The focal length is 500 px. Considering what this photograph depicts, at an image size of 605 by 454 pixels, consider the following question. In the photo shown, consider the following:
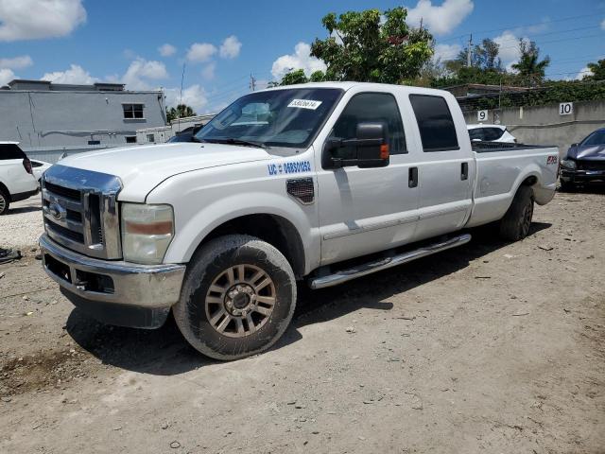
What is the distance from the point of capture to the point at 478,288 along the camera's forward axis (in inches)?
201

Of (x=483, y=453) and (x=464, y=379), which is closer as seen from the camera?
(x=483, y=453)

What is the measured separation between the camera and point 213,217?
10.5ft

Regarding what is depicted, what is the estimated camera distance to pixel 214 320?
10.9 ft

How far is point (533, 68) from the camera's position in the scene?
5106cm

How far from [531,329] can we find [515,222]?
9.60 feet

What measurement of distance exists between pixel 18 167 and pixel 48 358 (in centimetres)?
972

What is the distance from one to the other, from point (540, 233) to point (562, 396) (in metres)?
4.87

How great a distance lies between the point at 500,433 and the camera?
2693 mm

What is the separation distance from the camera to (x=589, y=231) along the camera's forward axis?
7527 mm

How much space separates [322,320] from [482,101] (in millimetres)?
23840

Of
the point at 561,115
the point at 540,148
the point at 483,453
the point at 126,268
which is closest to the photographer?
the point at 483,453

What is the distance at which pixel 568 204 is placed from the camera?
10227 mm

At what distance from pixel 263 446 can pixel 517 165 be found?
16.3ft

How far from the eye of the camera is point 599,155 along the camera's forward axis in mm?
11617

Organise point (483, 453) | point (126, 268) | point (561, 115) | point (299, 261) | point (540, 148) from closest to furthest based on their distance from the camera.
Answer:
point (483, 453) < point (126, 268) < point (299, 261) < point (540, 148) < point (561, 115)

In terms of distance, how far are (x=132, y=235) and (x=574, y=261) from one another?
5.21 meters

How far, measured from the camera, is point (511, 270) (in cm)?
564

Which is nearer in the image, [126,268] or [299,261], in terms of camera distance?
[126,268]

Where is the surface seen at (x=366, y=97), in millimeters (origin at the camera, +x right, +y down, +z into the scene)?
(556, -1124, 4320)

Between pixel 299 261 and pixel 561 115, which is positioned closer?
pixel 299 261

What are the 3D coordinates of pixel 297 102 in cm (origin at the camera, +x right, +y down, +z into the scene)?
(-4, -106, 423)

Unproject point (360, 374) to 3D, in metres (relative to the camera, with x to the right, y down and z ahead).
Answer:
(0.39, 0.99, 3.33)
